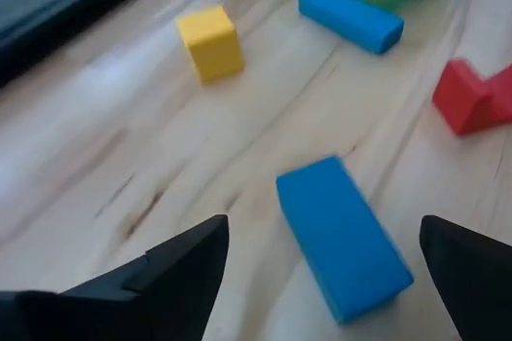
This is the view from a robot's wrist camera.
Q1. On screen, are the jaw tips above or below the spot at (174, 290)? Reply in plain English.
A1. The jaw tips appear above the spot at (174, 290) in the photo.

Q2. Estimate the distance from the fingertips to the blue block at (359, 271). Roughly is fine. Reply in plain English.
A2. Straight-line range from the fingertips to the blue block at (359, 271): 0.02 metres.

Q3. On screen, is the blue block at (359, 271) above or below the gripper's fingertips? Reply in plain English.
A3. The blue block at (359, 271) appears below the gripper's fingertips in the image.

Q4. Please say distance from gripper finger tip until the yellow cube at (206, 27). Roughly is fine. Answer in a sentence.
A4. The straight-line distance between the gripper tips and the yellow cube at (206, 27) is 0.14 metres.

